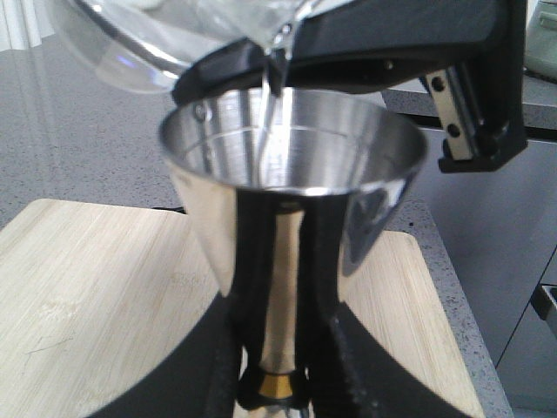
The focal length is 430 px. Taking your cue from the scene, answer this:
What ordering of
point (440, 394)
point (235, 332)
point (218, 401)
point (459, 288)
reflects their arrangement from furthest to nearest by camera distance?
point (459, 288), point (440, 394), point (235, 332), point (218, 401)

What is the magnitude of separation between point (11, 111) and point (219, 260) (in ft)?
1.725

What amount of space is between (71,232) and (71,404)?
12.8cm

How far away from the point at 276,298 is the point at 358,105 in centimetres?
4.6

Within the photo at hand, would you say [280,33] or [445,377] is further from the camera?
[445,377]

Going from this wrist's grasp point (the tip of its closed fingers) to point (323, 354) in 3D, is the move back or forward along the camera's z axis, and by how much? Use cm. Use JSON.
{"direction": "back", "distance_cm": 3.5}

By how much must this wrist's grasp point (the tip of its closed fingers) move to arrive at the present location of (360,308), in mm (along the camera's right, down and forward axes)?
(47, 33, 128)

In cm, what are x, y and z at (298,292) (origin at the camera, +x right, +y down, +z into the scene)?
(0.3, 1.8, 7.5)

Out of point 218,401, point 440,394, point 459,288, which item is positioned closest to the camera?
point 218,401

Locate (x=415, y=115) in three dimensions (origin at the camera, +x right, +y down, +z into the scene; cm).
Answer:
(23.4, -13.1, 73.9)

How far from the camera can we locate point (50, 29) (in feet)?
2.717

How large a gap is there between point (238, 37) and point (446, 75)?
0.220 feet

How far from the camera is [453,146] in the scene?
13.4cm

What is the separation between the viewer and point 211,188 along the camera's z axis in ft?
0.203

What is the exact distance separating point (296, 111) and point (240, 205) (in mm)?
45

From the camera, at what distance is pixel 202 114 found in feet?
0.307

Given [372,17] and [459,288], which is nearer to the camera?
[372,17]

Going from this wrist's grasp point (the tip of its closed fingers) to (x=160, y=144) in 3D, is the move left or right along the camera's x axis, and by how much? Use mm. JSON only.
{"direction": "left", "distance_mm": 21}

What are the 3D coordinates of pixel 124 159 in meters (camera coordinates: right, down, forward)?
(-0.150, -0.031, 0.419)

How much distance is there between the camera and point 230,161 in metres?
0.100

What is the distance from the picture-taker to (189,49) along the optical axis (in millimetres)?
94

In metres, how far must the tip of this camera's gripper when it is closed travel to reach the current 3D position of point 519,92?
0.094

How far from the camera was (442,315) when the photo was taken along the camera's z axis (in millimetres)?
246

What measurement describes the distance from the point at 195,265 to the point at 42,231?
0.106 m

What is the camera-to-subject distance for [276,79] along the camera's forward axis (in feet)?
0.318

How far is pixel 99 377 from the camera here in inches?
7.68

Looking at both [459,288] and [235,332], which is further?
[459,288]
